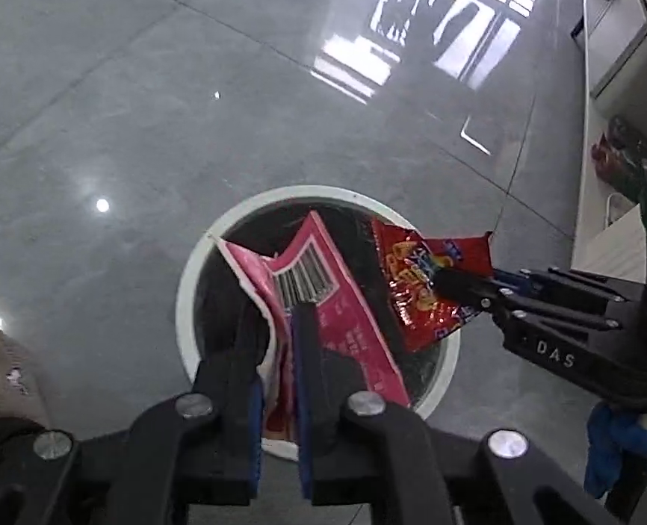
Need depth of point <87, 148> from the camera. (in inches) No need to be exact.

27 inches

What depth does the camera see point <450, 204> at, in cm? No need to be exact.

82 centimeters

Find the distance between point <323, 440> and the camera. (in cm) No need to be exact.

8 centimeters

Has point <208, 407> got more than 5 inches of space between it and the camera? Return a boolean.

False

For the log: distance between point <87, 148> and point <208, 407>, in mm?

731 millimeters

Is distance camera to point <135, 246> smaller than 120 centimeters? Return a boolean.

True

